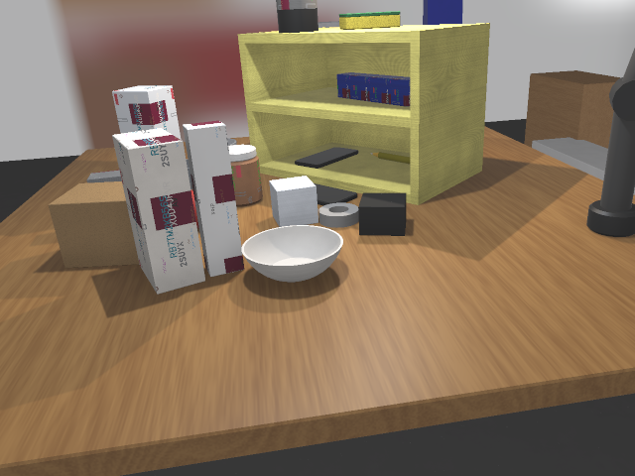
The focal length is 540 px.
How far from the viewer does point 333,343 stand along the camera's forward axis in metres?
0.55

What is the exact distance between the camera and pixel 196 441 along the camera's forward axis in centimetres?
44.4

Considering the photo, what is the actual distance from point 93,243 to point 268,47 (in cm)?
57.3

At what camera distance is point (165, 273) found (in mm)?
672

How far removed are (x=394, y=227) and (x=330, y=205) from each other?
134 millimetres

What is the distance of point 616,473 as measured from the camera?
1368mm

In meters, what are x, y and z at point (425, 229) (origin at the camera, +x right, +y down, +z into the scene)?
(0.163, -0.013, 0.813)

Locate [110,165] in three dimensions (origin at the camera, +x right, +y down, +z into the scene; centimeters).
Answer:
(-48.9, -17.3, 130.6)

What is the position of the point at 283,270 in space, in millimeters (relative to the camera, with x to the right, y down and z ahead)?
(-40, 38, 640)

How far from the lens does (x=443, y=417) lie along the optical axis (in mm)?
469

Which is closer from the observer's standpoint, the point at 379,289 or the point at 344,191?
the point at 379,289

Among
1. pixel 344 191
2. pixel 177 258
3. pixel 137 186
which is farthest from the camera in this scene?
pixel 344 191

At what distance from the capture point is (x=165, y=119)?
0.95 m

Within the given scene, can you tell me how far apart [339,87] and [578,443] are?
3.843ft

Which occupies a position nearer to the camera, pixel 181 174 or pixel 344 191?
pixel 181 174

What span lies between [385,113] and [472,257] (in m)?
0.32

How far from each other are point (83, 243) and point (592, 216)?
2.335 ft

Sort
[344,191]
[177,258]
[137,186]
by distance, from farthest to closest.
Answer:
[344,191]
[177,258]
[137,186]

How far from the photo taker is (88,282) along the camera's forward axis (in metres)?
0.72

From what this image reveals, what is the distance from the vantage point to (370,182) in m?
0.99

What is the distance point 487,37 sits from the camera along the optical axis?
0.98 meters

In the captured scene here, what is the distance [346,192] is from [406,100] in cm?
19.6
